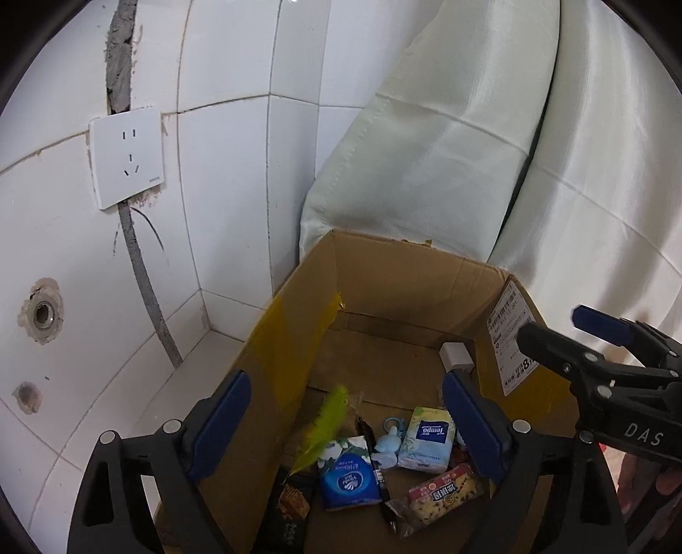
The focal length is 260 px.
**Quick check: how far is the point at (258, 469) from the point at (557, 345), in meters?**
0.212 m

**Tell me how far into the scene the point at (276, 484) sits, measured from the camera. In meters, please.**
0.194 m

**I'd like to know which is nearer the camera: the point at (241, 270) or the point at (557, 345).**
the point at (557, 345)

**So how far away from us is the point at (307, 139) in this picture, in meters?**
0.270 m

